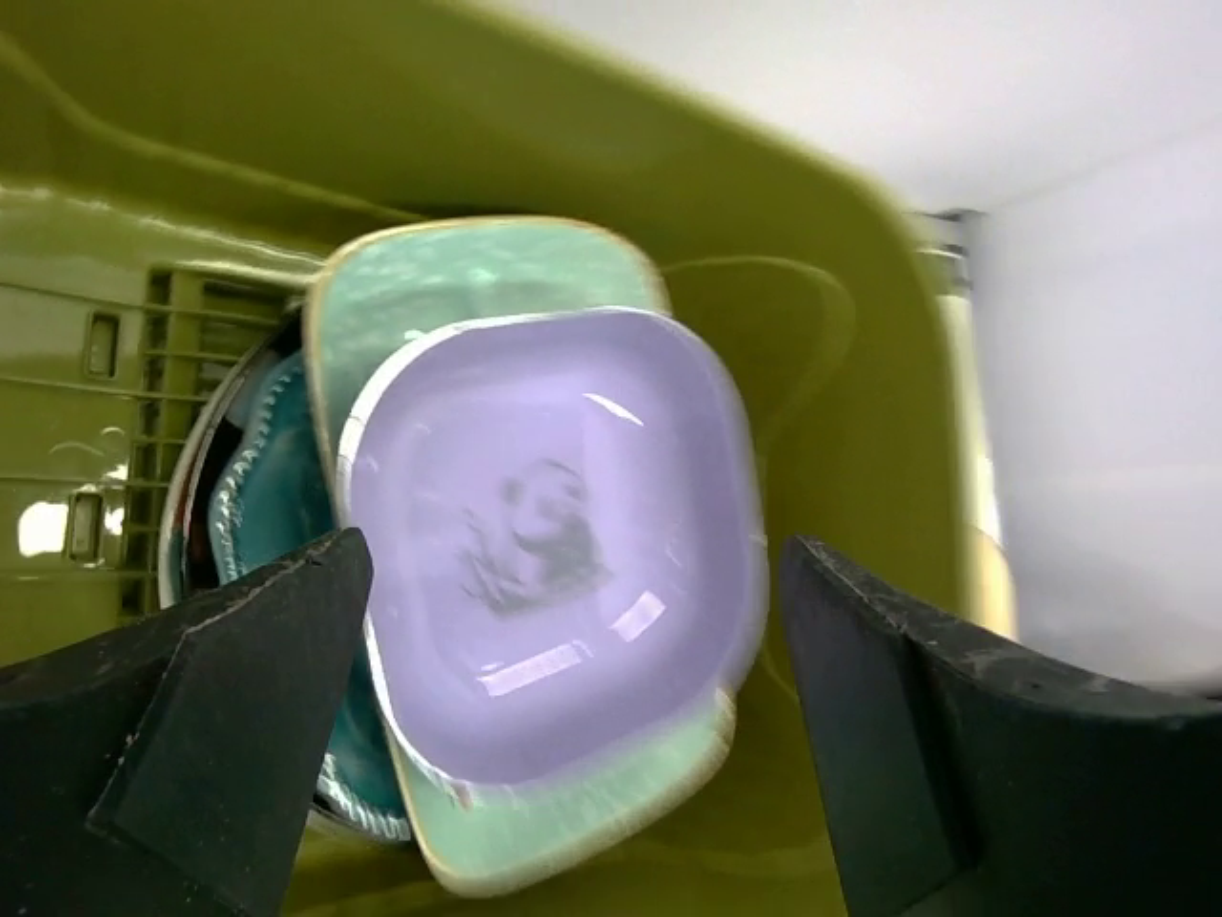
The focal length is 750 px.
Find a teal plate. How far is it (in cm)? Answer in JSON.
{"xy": [270, 507], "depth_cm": 23.1}
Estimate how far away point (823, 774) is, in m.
0.120
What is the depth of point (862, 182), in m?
0.269
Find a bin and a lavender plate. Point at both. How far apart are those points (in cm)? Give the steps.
Bin: at (197, 144), depth ≈ 23.8 cm
Lavender plate: at (545, 476), depth ≈ 26.0 cm
Gap in the image plane ≈ 15.4 cm
Depth gap = 26.0 - 23.8 = 2.2 cm
Total distance = sqrt(gap in the image plane^2 + depth gap^2) = sqrt(15.4^2 + 2.2^2) = 15.6 cm
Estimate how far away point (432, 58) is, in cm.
20.4
